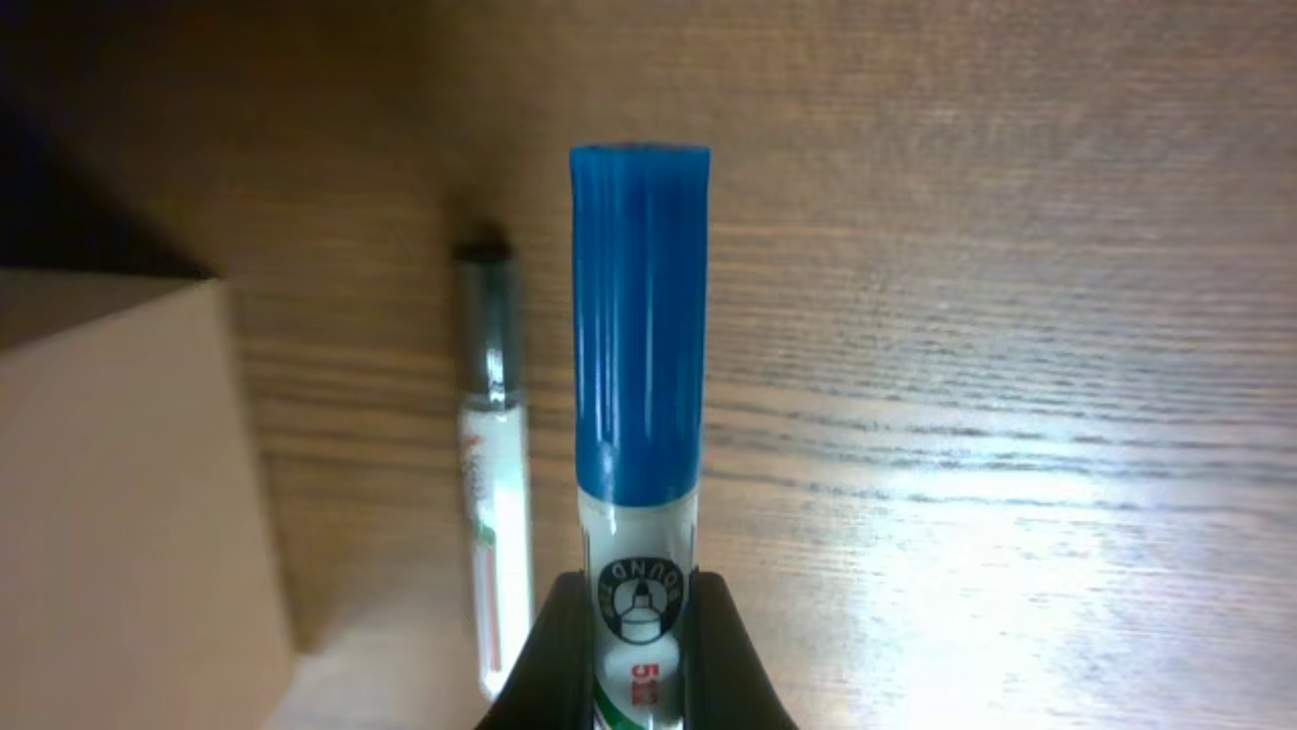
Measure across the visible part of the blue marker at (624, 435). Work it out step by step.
Actual size ≈ 1.4 cm
Opposite edges: (576, 435), (700, 435)
Size in the image = 700 - 576 = 124 px
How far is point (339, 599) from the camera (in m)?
0.206
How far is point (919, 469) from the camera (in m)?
0.169
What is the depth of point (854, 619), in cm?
18.9
